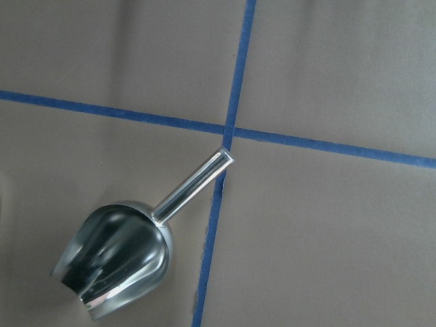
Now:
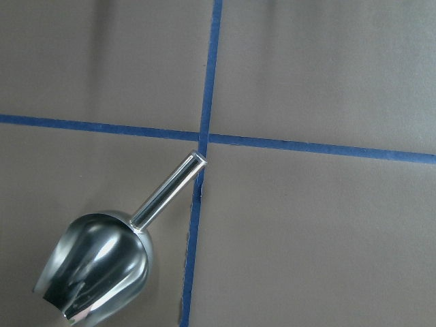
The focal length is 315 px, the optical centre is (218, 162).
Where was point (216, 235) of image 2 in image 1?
[235, 230]
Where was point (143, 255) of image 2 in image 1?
[162, 247]
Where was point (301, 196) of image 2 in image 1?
[325, 197]
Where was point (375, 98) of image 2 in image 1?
[410, 101]
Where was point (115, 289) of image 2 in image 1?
[133, 278]
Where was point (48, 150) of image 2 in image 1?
[69, 134]
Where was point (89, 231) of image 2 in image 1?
[109, 220]
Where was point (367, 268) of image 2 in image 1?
[385, 273]
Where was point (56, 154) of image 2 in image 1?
[77, 138]
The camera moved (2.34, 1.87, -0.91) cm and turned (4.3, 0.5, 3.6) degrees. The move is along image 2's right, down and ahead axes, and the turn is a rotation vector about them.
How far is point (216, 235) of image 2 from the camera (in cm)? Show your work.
Same point in image 1: (235, 230)
Lens distortion: small
Without the rotation = (235, 230) rotated by (-4.3, -0.5, -3.6) degrees = (238, 254)
Parallax in x = 238 - 216 = 22 px
Pixels from centre = 238 - 218 = 20 px
Depth = (focal length * move right - pixels from centre * move ahead) / parallax = (315 * 2.34 - 20 * (-0.91)) / 22 = (737.1 - (-18.2)) / 22 = 755.3 / 22 = 34.3 cm
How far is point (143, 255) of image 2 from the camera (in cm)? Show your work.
Same point in image 1: (162, 247)
Lens distortion: small
Without the rotation = (162, 247) rotated by (-4.3, -0.5, -3.6) degrees = (164, 277)
Parallax in y = 277 - 255 = 22 px
Pixels from centre = 277 - 162 = 115 px
Depth = (focal length * move down - pixels from centre * move ahead) / parallax = (315 * 1.87 - 115 * (-0.91)) / 22 = (589.05 - (-104.65)) / 22 = 693.7 / 22 = 31.5 cm
